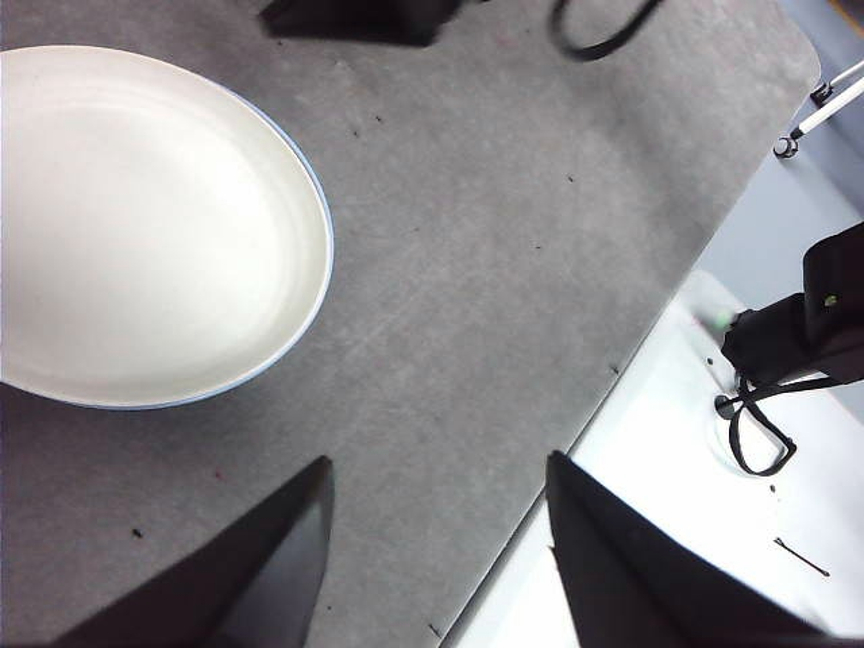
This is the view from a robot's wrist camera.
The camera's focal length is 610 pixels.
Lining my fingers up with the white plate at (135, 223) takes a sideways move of 15.9 cm to the left.
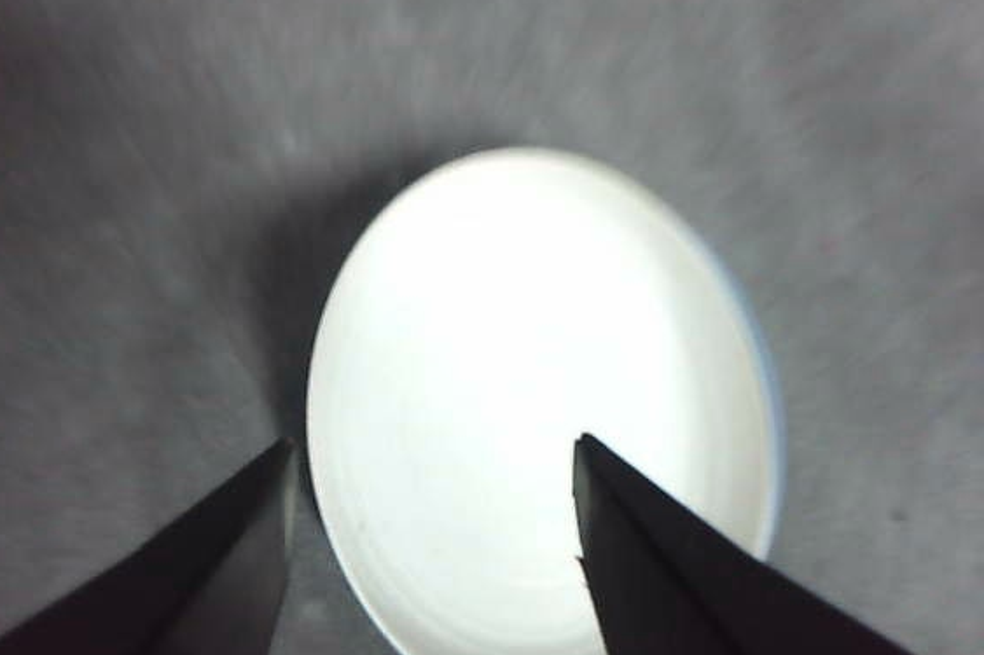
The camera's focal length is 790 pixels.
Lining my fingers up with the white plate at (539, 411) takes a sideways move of 3.9 cm to the right.
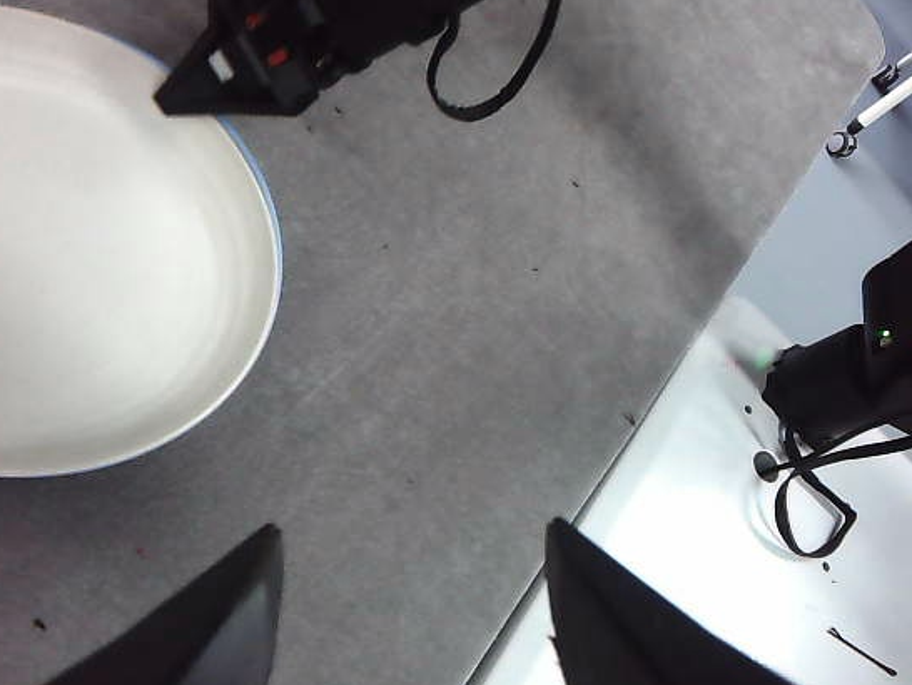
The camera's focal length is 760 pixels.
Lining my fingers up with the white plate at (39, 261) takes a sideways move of 15.3 cm to the left.
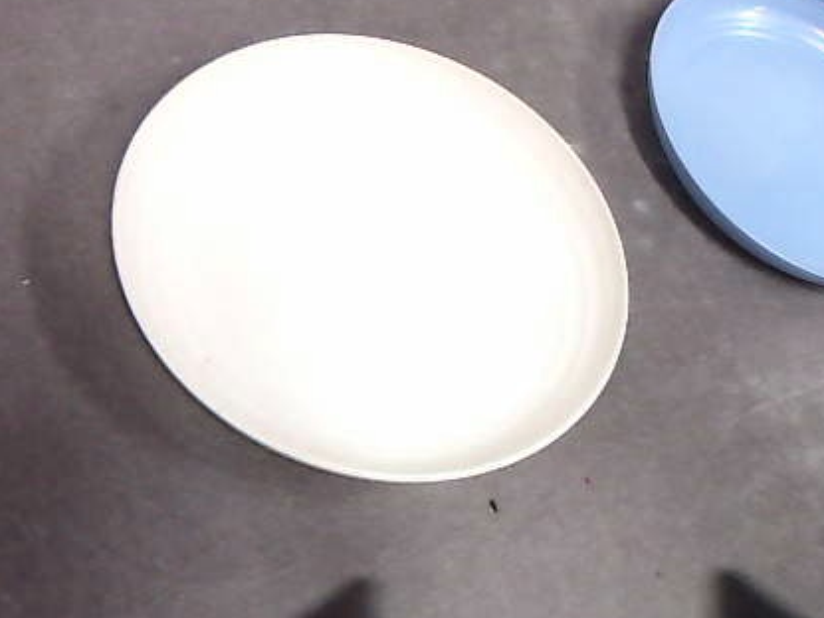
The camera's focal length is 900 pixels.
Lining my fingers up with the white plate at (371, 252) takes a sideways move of 7.4 cm to the left.
